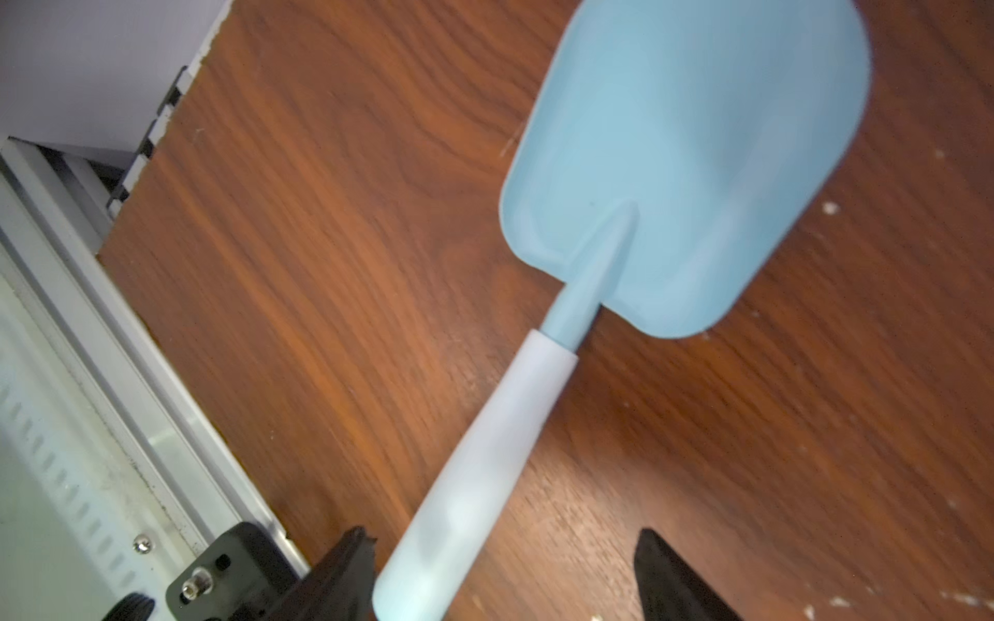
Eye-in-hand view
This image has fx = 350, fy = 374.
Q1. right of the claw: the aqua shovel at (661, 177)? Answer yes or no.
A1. Yes

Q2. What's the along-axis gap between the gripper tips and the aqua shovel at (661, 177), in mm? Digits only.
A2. 52

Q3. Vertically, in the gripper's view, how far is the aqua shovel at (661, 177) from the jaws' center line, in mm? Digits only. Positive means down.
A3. -80

